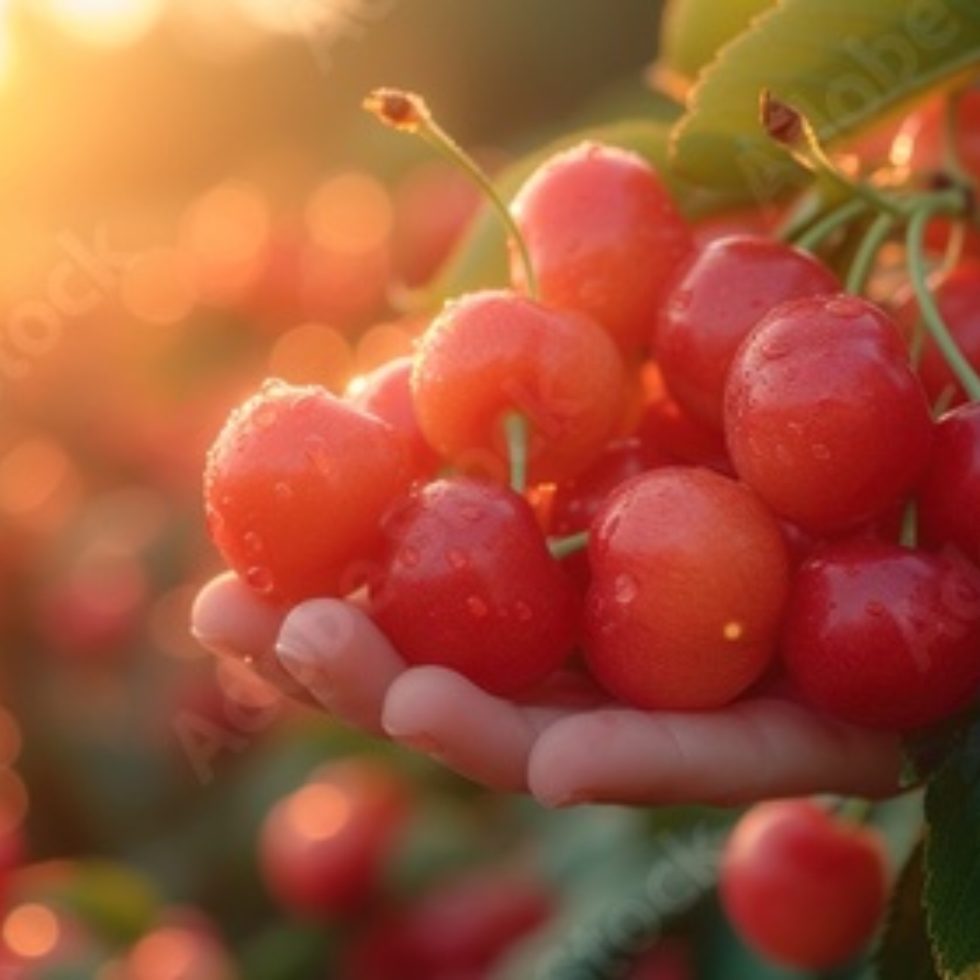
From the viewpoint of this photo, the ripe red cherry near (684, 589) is 10.7 inches away.
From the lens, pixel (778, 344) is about 10.8 inches away.
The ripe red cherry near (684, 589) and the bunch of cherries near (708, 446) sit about 1.4 inches from each other.
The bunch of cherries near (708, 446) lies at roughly 11.9 inches from the camera.
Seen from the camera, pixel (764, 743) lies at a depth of 11.0 inches.
